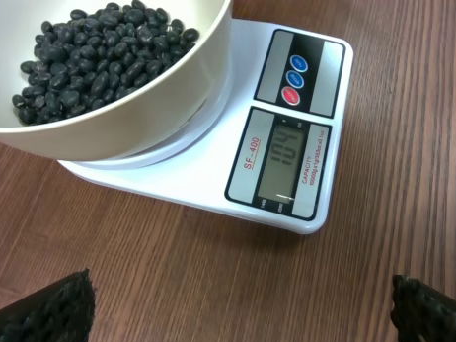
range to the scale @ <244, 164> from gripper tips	11 cm
